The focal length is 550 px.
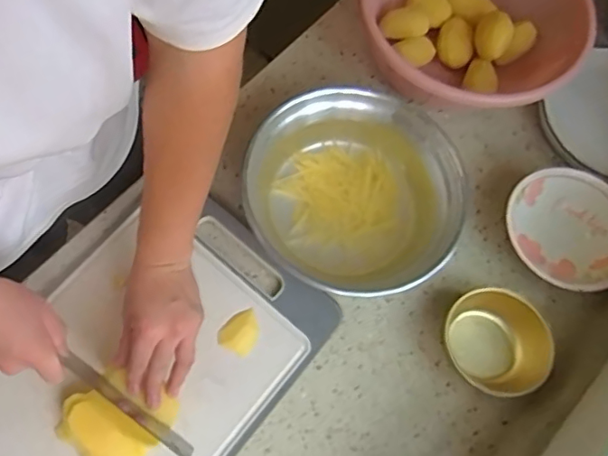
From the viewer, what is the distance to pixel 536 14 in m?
0.794

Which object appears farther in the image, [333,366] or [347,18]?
[347,18]

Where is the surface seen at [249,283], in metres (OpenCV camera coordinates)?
(-0.071, 0.065, 0.671)

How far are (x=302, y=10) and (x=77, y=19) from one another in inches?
30.71

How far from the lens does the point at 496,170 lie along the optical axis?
2.567 ft

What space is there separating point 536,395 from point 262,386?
1.009ft

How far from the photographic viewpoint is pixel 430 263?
66.0 cm

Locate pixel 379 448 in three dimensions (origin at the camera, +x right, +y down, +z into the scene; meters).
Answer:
(0.076, 0.241, 0.646)

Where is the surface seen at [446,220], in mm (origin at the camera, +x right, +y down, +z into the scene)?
(157, -10, 675)

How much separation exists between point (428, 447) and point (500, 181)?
34.9cm

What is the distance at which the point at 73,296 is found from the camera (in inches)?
24.97

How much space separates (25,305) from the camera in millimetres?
500

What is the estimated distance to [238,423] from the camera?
614 millimetres

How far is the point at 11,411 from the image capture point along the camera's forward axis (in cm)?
57.6

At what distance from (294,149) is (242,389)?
0.301 metres

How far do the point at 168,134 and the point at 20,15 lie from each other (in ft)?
0.612

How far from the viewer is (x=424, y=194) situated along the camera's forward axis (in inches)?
27.83

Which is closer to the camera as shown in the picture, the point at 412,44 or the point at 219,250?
the point at 219,250

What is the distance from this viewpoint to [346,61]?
2.650ft

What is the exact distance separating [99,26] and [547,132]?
0.656 metres
